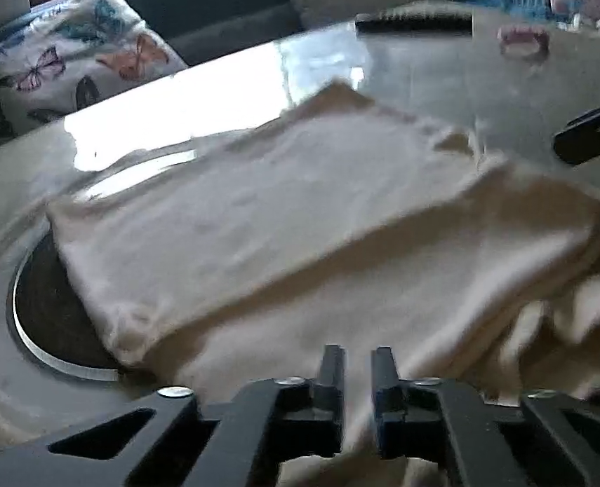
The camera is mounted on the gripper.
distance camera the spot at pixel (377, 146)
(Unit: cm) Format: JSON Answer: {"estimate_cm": 38.0}
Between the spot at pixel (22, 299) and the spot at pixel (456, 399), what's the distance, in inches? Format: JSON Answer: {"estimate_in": 11.8}
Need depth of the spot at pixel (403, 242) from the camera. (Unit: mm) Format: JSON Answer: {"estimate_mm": 263}
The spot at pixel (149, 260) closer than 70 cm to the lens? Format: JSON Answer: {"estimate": true}
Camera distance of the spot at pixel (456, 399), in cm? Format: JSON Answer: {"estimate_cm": 9.6}
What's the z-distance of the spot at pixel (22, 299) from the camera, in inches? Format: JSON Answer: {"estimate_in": 12.1}
